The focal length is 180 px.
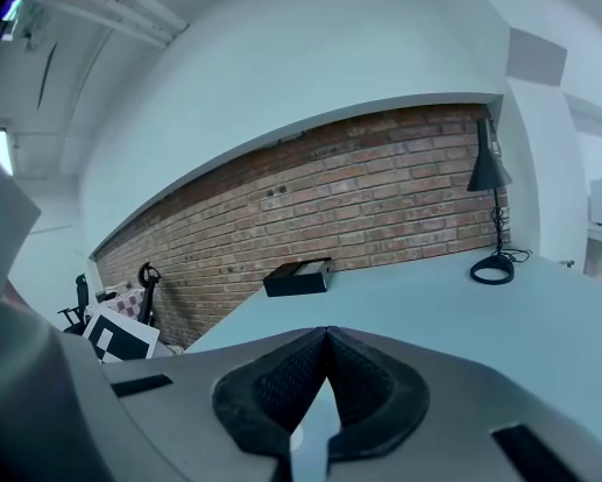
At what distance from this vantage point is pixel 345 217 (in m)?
0.75

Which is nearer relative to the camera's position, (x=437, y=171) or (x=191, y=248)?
(x=437, y=171)

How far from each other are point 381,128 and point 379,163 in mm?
160

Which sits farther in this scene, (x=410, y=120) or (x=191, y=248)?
(x=191, y=248)

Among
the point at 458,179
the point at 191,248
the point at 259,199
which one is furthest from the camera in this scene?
the point at 191,248

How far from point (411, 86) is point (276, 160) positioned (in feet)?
2.18

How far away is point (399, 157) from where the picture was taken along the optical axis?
62.6cm

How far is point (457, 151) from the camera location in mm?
526

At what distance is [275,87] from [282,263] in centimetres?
82.5

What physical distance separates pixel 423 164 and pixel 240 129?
81.7cm

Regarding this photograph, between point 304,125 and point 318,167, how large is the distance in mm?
191

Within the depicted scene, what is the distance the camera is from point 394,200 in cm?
66.7

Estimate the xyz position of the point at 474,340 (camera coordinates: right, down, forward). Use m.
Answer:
(0.320, 0.194, 0.207)

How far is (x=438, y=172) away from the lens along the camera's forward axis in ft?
1.89

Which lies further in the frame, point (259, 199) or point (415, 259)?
point (259, 199)

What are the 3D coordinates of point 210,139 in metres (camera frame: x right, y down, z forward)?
(-0.465, -0.501, 0.775)

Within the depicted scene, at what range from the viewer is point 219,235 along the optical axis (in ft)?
3.36

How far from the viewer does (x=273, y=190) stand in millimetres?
853

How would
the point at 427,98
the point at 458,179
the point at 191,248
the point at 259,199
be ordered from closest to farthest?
the point at 427,98 < the point at 458,179 < the point at 259,199 < the point at 191,248

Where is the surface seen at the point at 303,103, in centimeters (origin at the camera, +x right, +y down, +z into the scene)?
(-0.7, -54.9, 59.8)

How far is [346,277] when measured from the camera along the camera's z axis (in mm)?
711

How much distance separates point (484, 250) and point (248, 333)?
0.97 meters

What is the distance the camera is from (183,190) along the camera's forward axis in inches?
42.41
